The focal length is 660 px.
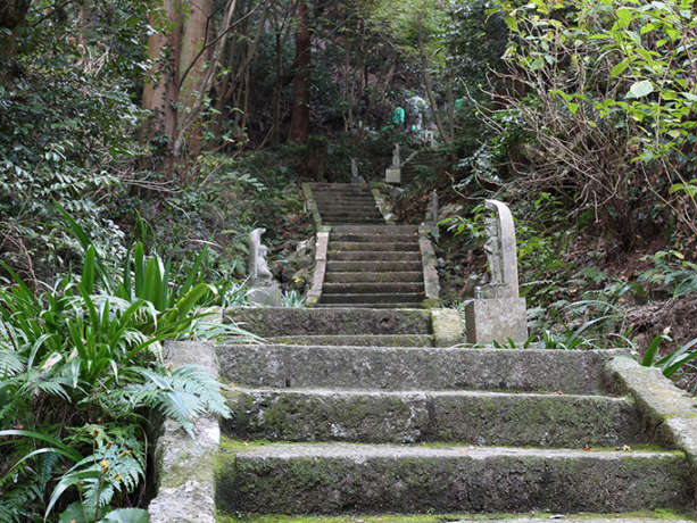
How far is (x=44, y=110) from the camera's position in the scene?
5635mm

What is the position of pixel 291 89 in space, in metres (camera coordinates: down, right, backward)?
(-5.15, -1.70, -19.75)

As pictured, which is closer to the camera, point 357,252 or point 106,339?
point 106,339

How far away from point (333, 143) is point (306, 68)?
2.12 m

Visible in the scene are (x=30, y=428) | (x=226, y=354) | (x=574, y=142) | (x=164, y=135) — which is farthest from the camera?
(x=164, y=135)

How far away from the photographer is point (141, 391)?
229cm

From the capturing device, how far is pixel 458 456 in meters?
2.42

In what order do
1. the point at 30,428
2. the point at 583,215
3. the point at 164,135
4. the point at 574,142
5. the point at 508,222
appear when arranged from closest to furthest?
the point at 30,428, the point at 508,222, the point at 574,142, the point at 583,215, the point at 164,135

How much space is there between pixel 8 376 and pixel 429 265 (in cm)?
905

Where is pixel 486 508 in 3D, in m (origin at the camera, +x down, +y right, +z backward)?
(0.90, 0.50, -2.39)

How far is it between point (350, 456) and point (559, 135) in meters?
5.89

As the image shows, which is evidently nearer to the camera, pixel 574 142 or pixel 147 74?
pixel 574 142

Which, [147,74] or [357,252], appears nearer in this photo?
[147,74]

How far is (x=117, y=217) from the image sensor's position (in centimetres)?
754

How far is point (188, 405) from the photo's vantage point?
2.24 metres

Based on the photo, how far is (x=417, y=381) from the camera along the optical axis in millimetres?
3221

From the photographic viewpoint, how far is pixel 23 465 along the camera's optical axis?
7.24ft

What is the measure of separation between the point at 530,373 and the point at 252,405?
1.41 meters

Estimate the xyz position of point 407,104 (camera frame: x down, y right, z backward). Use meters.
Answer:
(-5.28, 1.98, -22.10)

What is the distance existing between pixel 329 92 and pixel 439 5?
6494mm

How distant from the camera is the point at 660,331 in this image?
475 centimetres

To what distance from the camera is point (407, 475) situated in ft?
7.83

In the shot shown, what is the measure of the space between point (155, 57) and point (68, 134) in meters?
3.11
